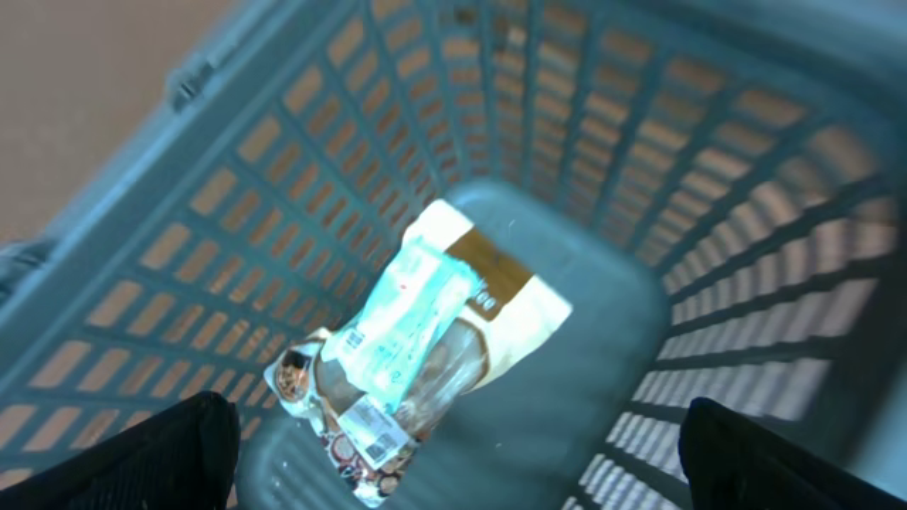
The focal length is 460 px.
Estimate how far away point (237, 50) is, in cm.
19.9
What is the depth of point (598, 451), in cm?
33.6
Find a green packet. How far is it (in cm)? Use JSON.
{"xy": [383, 344], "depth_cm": 34.1}
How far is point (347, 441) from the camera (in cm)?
35.1
